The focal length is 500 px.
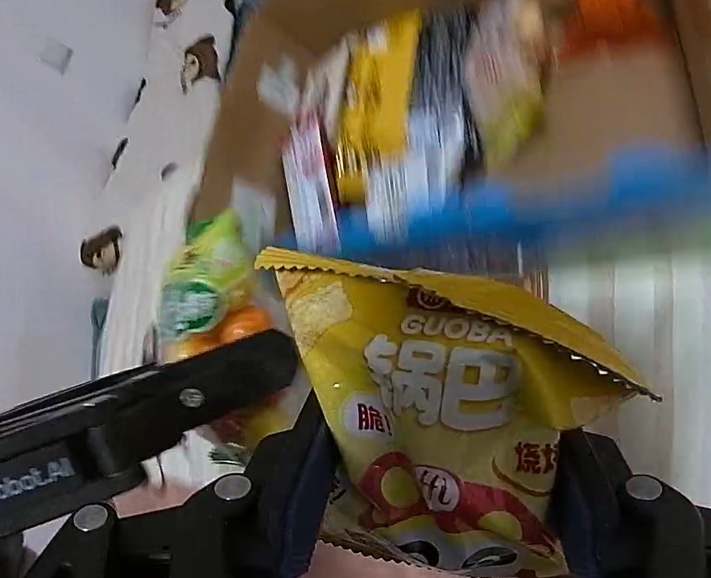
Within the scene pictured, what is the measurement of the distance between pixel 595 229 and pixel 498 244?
49 mm

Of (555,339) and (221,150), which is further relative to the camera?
(221,150)

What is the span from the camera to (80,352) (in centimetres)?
104.4

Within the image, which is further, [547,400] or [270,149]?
[270,149]

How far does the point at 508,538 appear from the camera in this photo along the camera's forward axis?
91mm

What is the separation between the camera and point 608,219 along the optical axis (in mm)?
198

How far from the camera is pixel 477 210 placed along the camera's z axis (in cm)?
20.7

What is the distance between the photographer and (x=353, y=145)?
354mm

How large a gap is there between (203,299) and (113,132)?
1217 millimetres

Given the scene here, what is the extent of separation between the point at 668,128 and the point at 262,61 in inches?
12.75

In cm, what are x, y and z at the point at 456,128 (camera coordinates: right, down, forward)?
(6.5, -10.7, 31.5)

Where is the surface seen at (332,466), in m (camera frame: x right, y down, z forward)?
(-0.005, 0.037, 0.100)

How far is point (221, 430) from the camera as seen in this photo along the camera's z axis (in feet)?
0.540

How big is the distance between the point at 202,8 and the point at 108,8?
0.295 meters

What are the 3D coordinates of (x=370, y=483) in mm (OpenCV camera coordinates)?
(2, 40, 98)

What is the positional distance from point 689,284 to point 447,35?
24.4 centimetres

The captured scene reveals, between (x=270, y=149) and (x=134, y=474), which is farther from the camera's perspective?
(x=270, y=149)

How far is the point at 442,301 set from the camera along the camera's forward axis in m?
0.096

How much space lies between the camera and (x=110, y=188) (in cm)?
105.1

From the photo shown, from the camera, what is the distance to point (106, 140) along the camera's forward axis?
3.748 ft

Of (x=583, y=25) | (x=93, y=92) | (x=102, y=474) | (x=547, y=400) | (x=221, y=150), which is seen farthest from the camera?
(x=93, y=92)

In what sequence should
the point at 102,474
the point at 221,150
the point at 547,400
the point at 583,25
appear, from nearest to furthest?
the point at 547,400 → the point at 102,474 → the point at 583,25 → the point at 221,150

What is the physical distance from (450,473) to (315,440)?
28 mm
